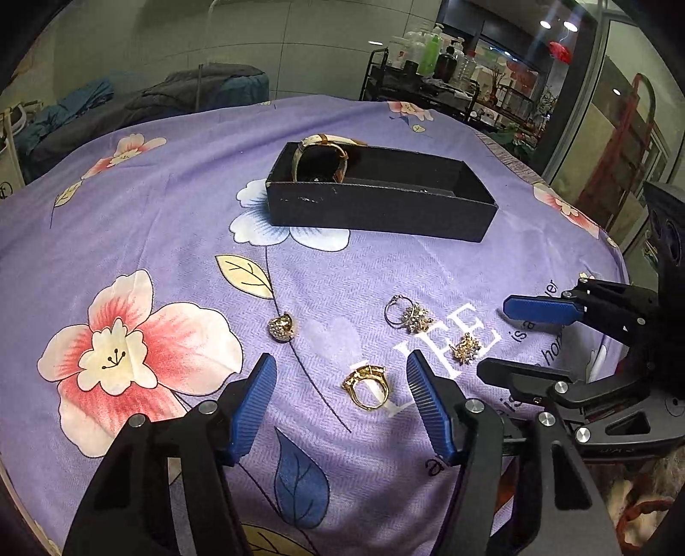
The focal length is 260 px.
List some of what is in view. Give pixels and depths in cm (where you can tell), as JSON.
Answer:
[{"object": "purple floral cloth", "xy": [171, 223], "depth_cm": 20.4}, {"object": "long black box", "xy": [380, 205], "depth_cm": 19.8}, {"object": "gold ring", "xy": [366, 387]}, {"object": "thin silver hoop", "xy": [408, 316]}]

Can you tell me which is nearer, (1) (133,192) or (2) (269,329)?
(2) (269,329)

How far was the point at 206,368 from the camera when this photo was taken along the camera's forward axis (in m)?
0.129

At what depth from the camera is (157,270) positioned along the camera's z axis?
0.553 feet

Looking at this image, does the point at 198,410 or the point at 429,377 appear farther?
the point at 429,377

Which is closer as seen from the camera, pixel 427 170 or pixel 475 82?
pixel 427 170

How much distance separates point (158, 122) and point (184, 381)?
19.16 inches

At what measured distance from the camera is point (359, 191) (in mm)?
189

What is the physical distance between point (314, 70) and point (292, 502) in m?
1.557

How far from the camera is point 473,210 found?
196mm

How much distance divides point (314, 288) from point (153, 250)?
14.7 cm

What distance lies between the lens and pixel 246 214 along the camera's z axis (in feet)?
0.720

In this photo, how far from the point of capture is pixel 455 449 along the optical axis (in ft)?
0.204

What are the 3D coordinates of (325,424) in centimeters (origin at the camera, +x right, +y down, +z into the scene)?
(-0.8, 6.9, 12.0)

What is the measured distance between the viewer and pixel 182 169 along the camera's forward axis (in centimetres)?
22.6

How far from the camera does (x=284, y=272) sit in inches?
7.07

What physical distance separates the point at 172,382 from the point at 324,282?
11.8 centimetres

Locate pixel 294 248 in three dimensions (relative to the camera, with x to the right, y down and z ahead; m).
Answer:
(-0.037, -0.030, 0.198)
